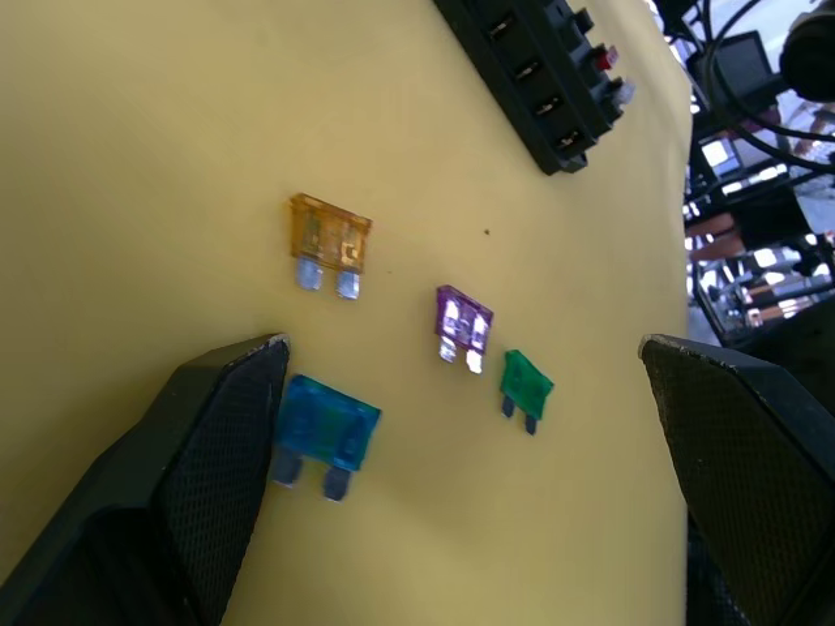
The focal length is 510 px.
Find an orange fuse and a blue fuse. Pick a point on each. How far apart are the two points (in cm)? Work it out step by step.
Orange fuse: at (326, 243), depth ≈ 10.8 cm
Blue fuse: at (324, 434), depth ≈ 9.6 cm
Difference in the image plane ≈ 3.8 cm
Depth difference = 10.8 - 9.6 = 1.2 cm
Straight-line distance = √(difference in the image plane² + depth difference²) = √(3.8² + 1.2²) = 4.0 cm
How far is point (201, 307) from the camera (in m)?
0.088
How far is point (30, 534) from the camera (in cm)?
6.4
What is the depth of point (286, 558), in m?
0.085
